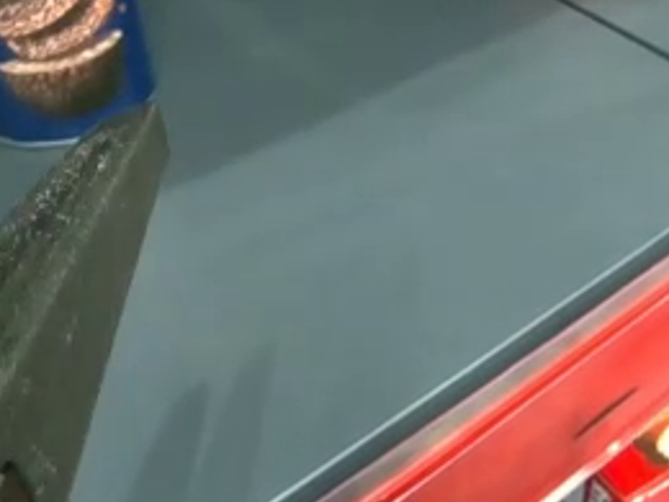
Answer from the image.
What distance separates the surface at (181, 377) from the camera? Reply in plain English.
The surface at (181, 377) sits about 21.9 centimeters away.
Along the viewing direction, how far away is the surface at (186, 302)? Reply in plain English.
23.5 centimeters, roughly.
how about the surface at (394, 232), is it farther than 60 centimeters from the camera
no
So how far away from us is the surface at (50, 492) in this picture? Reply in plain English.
That's 9.2 centimeters.
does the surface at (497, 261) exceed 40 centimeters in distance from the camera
no
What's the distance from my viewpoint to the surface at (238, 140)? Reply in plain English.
Roughly 27.7 centimeters.
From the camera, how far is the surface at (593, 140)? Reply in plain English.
Close to 27.1 centimeters.
